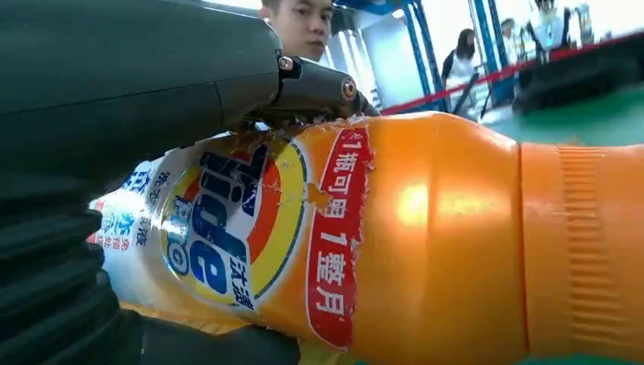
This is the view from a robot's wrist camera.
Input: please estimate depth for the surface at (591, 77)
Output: approximately 62.8cm
